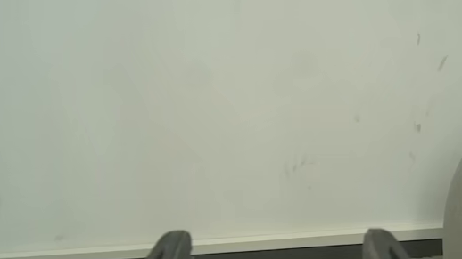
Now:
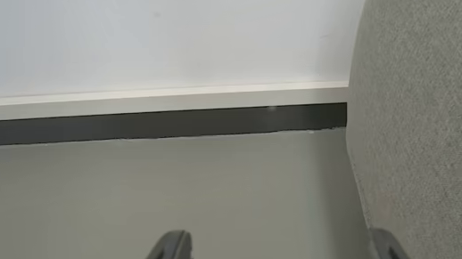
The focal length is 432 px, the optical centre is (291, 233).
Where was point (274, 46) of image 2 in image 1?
[387, 204]
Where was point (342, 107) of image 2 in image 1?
[438, 241]
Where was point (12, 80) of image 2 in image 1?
[216, 231]
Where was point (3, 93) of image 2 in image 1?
[208, 240]
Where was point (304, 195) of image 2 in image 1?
out of view
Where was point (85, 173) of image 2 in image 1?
out of view
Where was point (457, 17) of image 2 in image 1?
out of view
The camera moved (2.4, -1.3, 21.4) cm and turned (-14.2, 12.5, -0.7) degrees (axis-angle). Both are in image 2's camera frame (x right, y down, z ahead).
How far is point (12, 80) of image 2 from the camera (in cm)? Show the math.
In image 1: (216, 231)
Lens distortion: too large to triangulate
Estimated depth: about 48.3 cm
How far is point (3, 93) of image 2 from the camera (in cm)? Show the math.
In image 1: (208, 240)
Lens distortion: too large to triangulate
Estimated depth: about 49.4 cm
